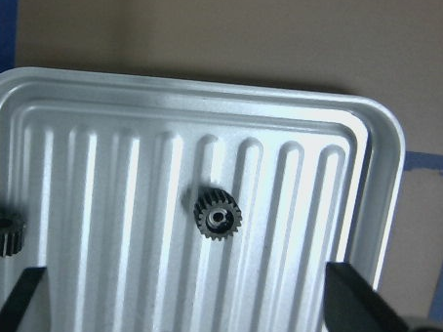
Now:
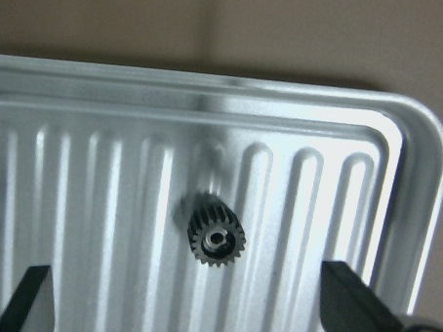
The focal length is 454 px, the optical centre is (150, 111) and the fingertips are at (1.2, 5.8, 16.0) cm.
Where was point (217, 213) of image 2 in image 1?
[218, 196]
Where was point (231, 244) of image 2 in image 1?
[230, 222]
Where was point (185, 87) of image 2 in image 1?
[192, 92]
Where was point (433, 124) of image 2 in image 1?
[391, 121]
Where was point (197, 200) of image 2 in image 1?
[201, 186]
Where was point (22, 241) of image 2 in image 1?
[56, 223]
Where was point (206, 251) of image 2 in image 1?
[209, 227]
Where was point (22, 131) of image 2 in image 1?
[57, 130]
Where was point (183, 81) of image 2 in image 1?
[190, 88]
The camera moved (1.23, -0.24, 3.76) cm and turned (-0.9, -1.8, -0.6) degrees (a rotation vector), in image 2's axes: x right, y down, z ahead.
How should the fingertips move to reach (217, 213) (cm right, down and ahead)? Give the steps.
Match in image 1: (218, 196)
Lens distortion: small
Without the rotation = (218, 196) rotated by (0.9, 1.8, 0.6) degrees = (232, 190)
Shift in y = 190 - 213 = -23 px
Pixels from centre = 190 - 111 = 79 px
Depth = (focal length * move down - pixels from centre * move ahead) / shift = (454 * (-0.24) - 79 * 3.76) / (-23) = (-108.96 - 297.04) / (-23) = -406 / (-23) = 17.7 cm
Right of the camera = (x - centre x) * depth / focal length = (217 - 150) * 17.7 / 454 = 2.6 cm
Down from the camera = (y - centre y) * depth / focal length = (213 - 111) * 17.7 / 454 = 4.0 cm
From the fingertips = (right, down, depth) - fingertips = (2.6, 4.0, 17.7) - (1.2, 5.8, 16.0) = (1.4, -1.8, 1.7) cm
Would closing now pinch that exact spot? no
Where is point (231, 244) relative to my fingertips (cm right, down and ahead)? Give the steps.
Match in image 1: (230, 222)
Lens distortion: small
Without the rotation = (230, 222) rotated by (0.9, 1.8, 0.6) degrees = (243, 216)
Shift in y = 216 - 244 = -28 px
Pixels from centre = 216 - 111 = 105 px
Depth = (focal length * move down - pixels from centre * move ahead) / shift = (454 * (-0.24) - 105 * 3.76) / (-28) = (-108.96 - 394.8) / (-28) = -503.76 / (-28) = 18.0 cm
Right of the camera = (x - centre x) * depth / focal length = (231 - 150) * 18.0 / 454 = 3.2 cm
Down from the camera = (y - centre y) * depth / focal length = (244 - 111) * 18.0 / 454 = 5.3 cm
From the fingertips = (right, down, depth) - fingertips = (3.2, 5.3, 18.0) - (1.2, 5.8, 16.0) = (2.0, -0.5, 2.0) cm
Would closing now pinch that exact spot? no
